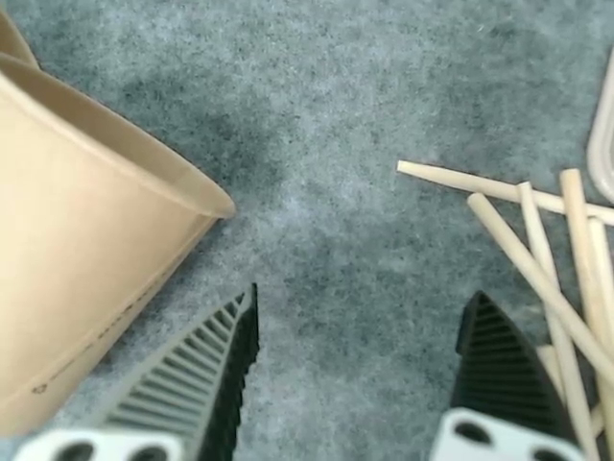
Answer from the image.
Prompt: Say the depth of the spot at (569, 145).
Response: 15.3 centimetres.

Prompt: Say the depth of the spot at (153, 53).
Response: 17.5 centimetres.

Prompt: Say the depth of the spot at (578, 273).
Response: 13.9 centimetres.

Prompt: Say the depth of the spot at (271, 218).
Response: 15.9 centimetres.

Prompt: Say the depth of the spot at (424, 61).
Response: 16.4 centimetres.

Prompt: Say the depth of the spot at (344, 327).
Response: 15.0 centimetres.

